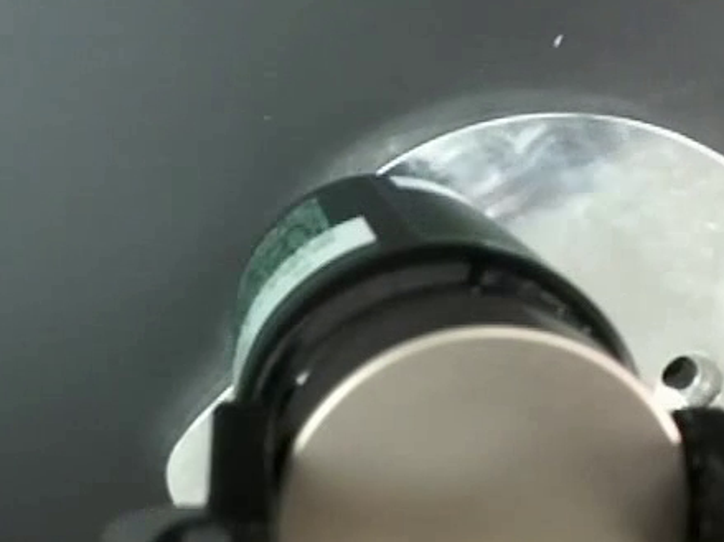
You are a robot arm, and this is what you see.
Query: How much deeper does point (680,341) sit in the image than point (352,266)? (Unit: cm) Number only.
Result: 11.0
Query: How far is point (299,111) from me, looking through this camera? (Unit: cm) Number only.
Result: 29.8
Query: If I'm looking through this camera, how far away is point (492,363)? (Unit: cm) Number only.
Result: 15.2
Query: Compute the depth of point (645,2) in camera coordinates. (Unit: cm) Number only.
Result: 29.7
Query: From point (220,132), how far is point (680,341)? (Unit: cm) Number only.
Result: 12.2
